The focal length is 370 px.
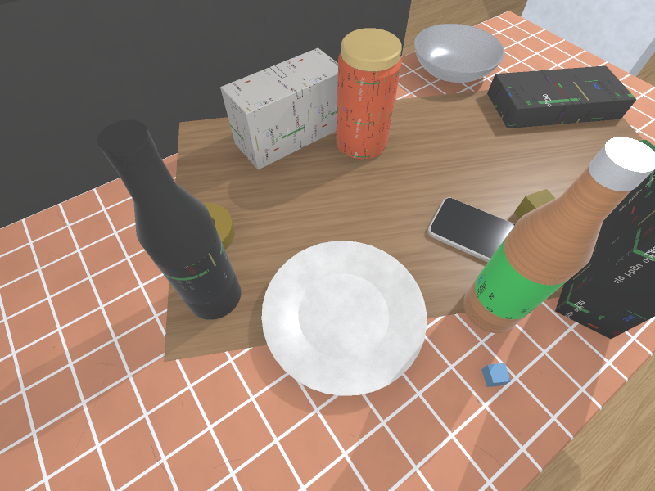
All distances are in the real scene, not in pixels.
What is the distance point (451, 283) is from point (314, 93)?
0.987ft

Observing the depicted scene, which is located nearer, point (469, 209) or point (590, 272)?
point (590, 272)

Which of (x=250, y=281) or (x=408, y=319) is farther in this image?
(x=250, y=281)

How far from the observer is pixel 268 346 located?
14.92 inches

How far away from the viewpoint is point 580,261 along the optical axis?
28.4cm

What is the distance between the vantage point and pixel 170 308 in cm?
41.8

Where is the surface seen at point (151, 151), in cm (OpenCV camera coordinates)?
(-11.3, -6.0, 24.1)

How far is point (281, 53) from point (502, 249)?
2.475 ft

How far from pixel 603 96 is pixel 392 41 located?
36.6 cm

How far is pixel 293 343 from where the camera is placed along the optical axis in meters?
0.387

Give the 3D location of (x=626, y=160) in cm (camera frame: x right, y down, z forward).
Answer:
(17.9, -5.1, 22.4)

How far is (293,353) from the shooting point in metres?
0.380

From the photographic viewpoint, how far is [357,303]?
1.374 ft

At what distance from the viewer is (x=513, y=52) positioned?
70.0cm

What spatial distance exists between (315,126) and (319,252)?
207mm

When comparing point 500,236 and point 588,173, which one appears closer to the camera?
point 588,173

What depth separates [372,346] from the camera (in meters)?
0.392
